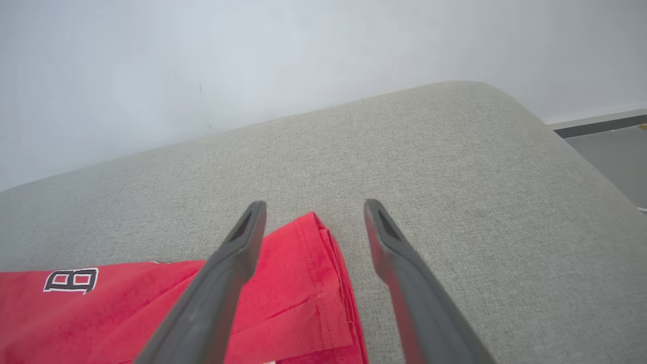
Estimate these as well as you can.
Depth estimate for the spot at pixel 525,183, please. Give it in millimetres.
211 millimetres
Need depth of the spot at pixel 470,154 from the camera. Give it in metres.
0.240 metres
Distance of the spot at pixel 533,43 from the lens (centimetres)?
44.4 centimetres
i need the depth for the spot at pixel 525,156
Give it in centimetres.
23.0 centimetres
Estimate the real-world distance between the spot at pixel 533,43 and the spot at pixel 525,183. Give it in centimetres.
42.6 centimetres
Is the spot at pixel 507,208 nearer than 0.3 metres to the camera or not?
yes
